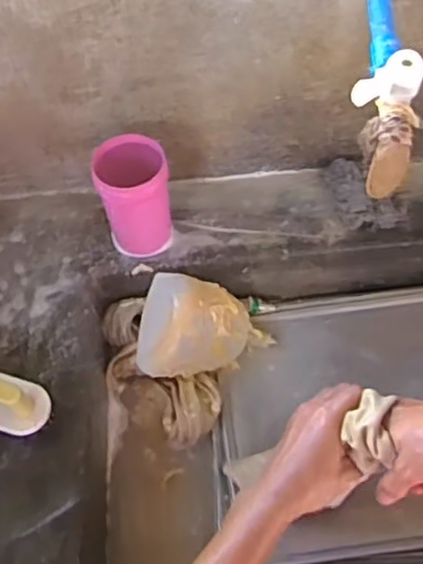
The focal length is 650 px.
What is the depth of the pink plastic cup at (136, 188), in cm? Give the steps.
Edges: (124, 134), (140, 257)
Actual span ≈ 15.8 cm
Span in the image = sqrt((140 - 124)^2 + (257 - 134)^2) = 124 px
Depth = focal length * actual span / span in the image = 650 * 15.8 / 124 = 82.8 cm
